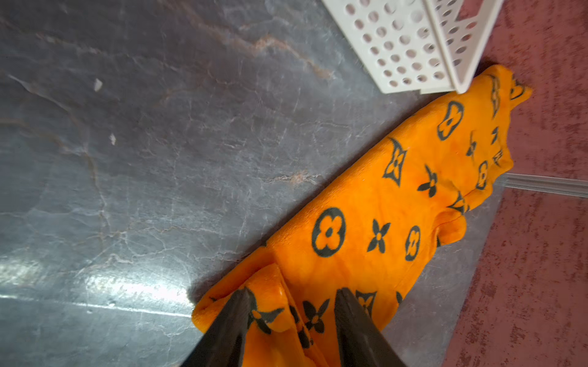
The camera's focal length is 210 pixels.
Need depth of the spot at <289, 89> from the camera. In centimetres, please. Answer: 18.7 centimetres
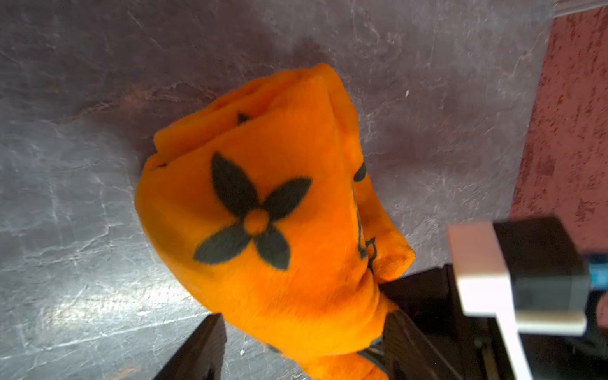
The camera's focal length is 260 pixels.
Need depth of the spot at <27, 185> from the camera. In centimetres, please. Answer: 13.6 centimetres
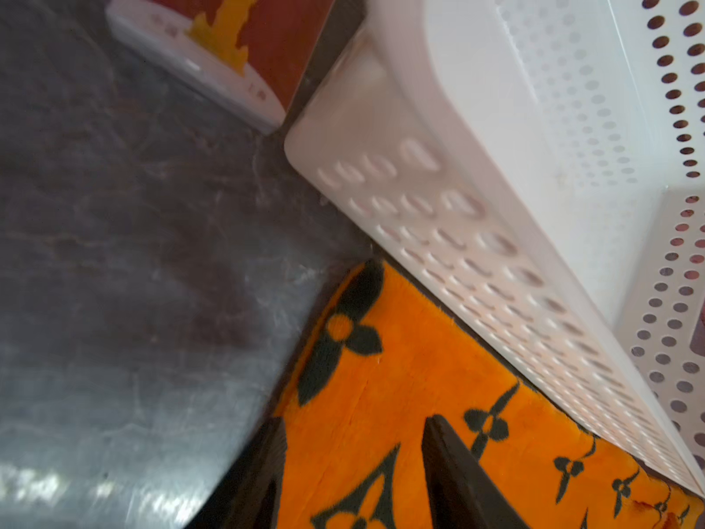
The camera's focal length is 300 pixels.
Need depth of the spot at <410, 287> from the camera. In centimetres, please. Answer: 13.9 centimetres
